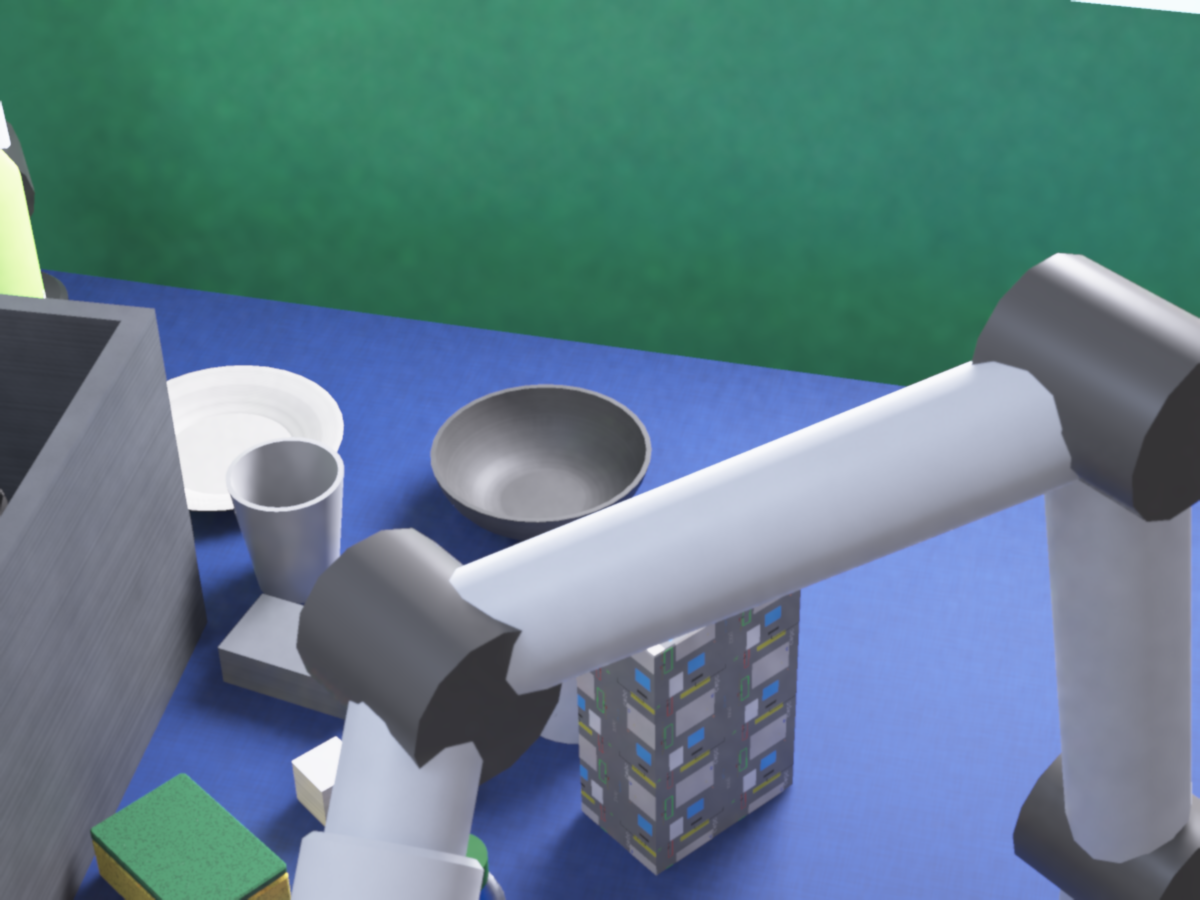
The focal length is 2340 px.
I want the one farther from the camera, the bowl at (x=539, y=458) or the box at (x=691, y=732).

the bowl

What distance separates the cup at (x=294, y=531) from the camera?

about 1.32 m

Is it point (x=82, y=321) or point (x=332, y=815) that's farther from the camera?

point (x=82, y=321)

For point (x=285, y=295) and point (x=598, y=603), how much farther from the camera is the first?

about 0.89 m

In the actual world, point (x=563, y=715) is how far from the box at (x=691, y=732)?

about 0.12 m

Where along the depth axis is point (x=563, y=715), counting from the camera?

about 1.26 m

